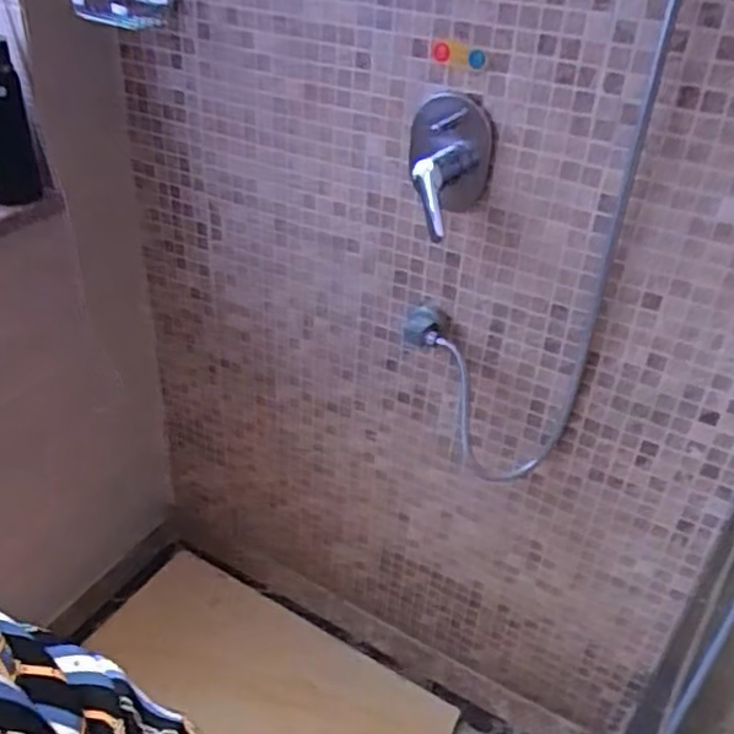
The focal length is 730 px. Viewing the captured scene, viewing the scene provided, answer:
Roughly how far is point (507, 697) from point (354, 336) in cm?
79.1

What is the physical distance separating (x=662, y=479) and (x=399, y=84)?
667 millimetres

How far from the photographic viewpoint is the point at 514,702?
1.439 meters

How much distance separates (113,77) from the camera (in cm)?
98.6

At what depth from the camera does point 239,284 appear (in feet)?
4.157

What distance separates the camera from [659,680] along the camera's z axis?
1.238 metres

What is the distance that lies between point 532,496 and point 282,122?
27.80 inches

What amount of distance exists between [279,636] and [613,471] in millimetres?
775

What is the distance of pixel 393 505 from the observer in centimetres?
137.9

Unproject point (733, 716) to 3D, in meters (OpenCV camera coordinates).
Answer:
(0.580, 0.553, 1.174)

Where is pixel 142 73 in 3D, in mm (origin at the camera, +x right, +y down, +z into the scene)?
(-332, -436, 1081)

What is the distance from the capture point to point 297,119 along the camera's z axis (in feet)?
3.411

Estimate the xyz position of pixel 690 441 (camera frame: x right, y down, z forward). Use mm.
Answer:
(444, 102, 1014)

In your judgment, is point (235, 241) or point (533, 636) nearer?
point (235, 241)

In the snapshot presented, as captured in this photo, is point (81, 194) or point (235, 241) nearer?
point (81, 194)

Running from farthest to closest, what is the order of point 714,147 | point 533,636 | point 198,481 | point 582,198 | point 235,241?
1. point 198,481
2. point 533,636
3. point 235,241
4. point 582,198
5. point 714,147

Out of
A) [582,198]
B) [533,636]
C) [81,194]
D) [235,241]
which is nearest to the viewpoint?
[582,198]

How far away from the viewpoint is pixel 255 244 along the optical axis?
1201 millimetres

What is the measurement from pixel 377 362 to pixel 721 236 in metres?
0.559

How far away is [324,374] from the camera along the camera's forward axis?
129.7 cm

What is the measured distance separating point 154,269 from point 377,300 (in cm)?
43.4

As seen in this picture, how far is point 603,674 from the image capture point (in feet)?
4.267

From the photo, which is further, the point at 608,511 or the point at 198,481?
the point at 198,481
